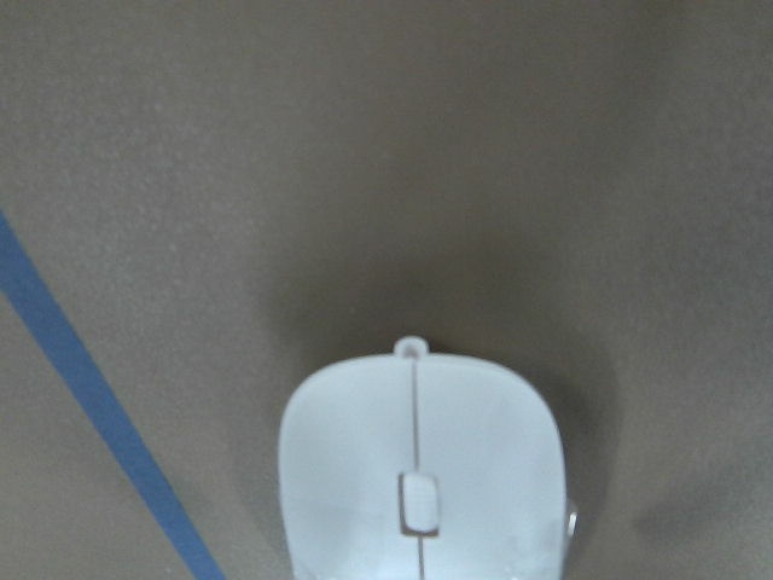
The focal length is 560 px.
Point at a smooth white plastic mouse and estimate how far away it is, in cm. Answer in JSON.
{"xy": [423, 458], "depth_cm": 10.8}
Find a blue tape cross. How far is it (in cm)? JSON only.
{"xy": [36, 307], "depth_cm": 11.5}
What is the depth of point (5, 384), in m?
0.129
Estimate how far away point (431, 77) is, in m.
0.084
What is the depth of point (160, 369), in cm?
12.3
